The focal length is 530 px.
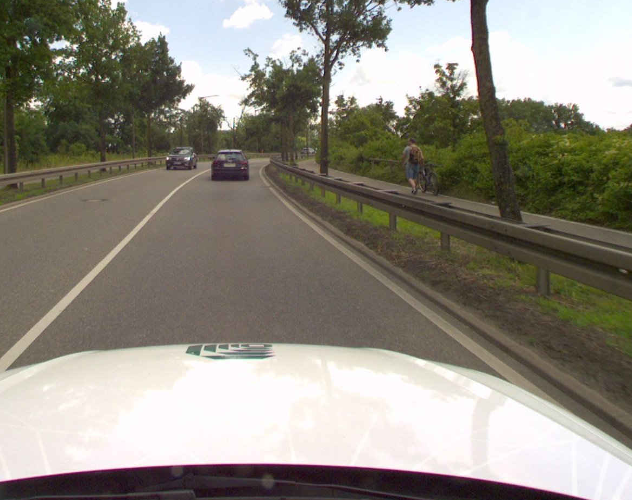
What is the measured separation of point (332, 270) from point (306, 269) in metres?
0.32

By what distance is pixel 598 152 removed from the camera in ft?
36.5

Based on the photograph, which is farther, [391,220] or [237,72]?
[237,72]

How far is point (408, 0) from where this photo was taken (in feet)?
22.1

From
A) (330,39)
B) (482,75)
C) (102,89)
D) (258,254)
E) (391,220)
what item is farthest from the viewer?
(102,89)

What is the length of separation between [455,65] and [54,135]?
47868mm

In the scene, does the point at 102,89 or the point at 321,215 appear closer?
the point at 321,215

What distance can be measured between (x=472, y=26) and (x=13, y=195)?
45.8 feet

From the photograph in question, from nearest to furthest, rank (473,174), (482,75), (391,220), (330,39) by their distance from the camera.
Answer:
1. (482,75)
2. (391,220)
3. (473,174)
4. (330,39)

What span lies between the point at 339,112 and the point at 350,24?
3420 cm

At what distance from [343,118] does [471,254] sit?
150ft

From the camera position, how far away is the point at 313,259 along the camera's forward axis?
24.7 feet

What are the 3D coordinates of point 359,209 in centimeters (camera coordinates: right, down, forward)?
(82, -84, 1121)

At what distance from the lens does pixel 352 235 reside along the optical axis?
8.89 metres

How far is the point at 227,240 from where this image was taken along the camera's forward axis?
8808 millimetres

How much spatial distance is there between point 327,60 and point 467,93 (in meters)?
8.72

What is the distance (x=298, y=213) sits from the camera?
12.7m

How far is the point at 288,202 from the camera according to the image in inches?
595

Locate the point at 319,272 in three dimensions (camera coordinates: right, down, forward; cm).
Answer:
(-1, 25, 682)

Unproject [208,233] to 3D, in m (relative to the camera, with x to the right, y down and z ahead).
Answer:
(-1.99, -0.28, 9.51)

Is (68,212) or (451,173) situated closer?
(68,212)

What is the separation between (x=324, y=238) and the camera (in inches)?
361

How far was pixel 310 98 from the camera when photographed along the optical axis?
29.3 metres
